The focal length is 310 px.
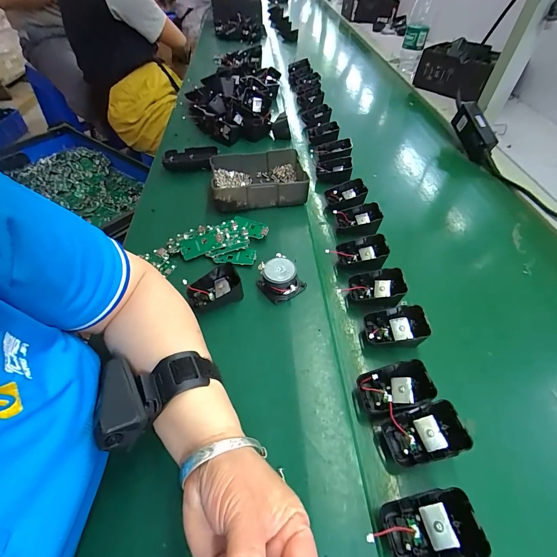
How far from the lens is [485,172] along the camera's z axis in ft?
2.145

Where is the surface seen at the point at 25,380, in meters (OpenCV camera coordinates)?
(-0.156, 0.063, 0.189)

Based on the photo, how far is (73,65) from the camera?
4.309ft

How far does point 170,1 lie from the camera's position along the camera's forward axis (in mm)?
1262

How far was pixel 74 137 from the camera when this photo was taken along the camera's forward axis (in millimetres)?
1085

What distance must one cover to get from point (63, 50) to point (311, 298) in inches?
65.21

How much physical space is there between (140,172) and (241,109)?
0.508m

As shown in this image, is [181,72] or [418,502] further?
[181,72]

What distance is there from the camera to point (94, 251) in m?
0.265

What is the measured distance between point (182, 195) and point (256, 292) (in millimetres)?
277

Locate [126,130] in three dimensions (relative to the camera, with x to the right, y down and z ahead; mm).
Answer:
(-587, -570, 1178)

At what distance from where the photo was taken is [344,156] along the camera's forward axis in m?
0.590

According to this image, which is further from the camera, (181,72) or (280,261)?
(181,72)

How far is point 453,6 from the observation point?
3.009ft

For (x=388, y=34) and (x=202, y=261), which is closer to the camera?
(x=202, y=261)

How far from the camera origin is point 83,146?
108.3cm

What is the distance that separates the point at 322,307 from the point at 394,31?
60.81 inches

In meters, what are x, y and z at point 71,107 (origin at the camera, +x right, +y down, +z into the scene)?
(-1.019, -0.845, 1.506)

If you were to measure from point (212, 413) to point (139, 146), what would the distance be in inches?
50.64

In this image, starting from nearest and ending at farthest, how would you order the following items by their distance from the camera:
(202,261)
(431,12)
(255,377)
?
(255,377) → (202,261) → (431,12)

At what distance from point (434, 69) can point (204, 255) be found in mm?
858

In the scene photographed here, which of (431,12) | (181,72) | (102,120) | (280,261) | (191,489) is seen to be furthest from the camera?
(102,120)

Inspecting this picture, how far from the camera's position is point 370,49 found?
3.825 feet
